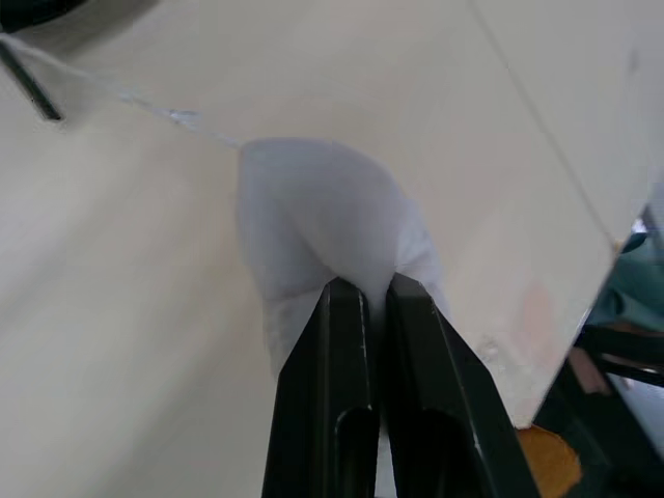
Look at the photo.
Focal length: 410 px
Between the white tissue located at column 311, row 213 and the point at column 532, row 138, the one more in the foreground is the white tissue located at column 311, row 213.
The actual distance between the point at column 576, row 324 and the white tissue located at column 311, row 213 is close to 27 centimetres.
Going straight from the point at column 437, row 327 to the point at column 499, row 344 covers 20 centimetres.
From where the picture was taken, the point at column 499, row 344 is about 25 centimetres away.
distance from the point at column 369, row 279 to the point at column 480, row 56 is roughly 22 centimetres
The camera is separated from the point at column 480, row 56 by 24 centimetres.
